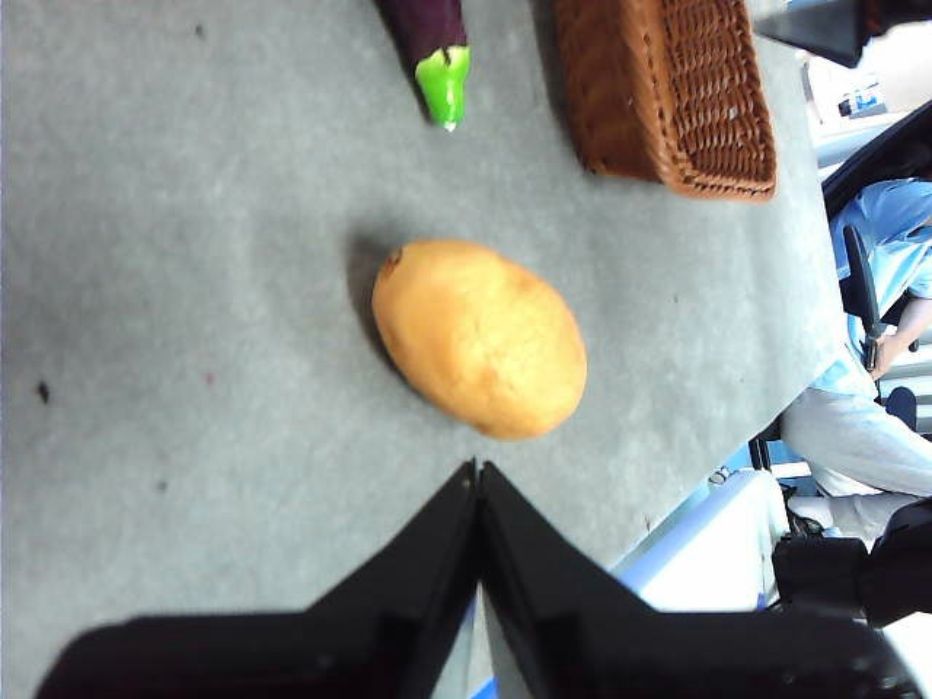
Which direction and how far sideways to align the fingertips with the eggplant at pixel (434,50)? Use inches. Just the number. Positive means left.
+0.7
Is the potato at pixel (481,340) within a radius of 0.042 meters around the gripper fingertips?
No.
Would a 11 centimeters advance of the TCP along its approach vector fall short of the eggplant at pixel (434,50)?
Yes.
